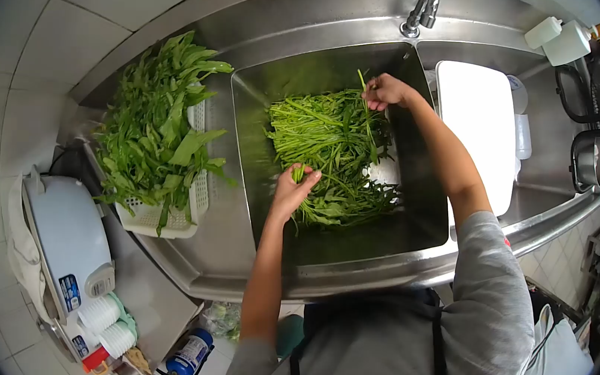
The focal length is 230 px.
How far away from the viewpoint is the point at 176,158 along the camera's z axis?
0.983 ft

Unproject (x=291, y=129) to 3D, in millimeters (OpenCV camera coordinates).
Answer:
(-27, -182, 700)

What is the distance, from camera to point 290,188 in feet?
1.36

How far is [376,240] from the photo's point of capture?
2.334 ft

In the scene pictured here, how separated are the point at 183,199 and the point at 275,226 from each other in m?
0.17

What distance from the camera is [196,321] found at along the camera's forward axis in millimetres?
1163

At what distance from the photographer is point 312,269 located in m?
0.47

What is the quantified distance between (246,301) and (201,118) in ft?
1.23

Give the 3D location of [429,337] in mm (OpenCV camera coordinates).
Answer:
(139, 161, 177)

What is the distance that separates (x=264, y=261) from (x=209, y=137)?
22.8 cm

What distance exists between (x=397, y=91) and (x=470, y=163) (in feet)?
0.63

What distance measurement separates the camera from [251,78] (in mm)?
626

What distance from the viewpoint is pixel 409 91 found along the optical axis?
0.36 metres

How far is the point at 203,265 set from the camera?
0.52 meters

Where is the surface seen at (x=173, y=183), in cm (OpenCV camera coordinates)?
(-20.5, -0.6, 33.1)

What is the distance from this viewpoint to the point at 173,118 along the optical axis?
1.003 ft
